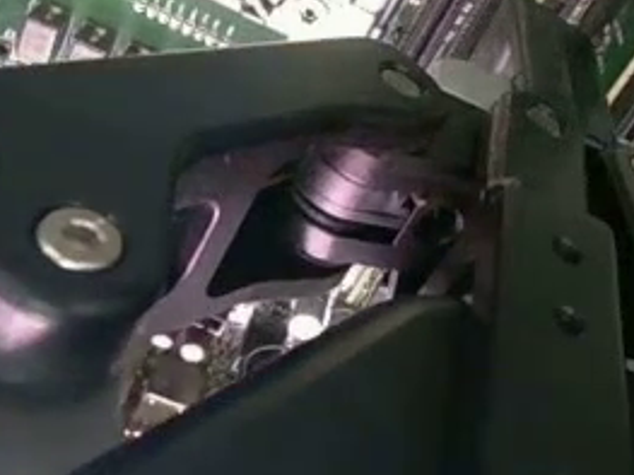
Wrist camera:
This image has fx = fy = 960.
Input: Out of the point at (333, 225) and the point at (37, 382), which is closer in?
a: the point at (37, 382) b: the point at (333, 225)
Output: a: the point at (37, 382)
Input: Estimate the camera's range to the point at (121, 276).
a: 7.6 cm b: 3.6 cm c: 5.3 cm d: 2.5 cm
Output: a: 7.6 cm
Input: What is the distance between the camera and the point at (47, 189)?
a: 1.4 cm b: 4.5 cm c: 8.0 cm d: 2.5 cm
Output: c: 8.0 cm
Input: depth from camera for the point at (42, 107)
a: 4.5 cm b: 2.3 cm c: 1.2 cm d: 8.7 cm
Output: d: 8.7 cm
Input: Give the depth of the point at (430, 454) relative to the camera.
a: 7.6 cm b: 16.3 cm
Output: a: 7.6 cm
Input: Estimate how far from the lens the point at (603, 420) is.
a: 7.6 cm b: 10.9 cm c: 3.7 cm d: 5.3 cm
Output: a: 7.6 cm
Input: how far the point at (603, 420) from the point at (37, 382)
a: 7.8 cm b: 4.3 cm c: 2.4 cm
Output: b: 4.3 cm
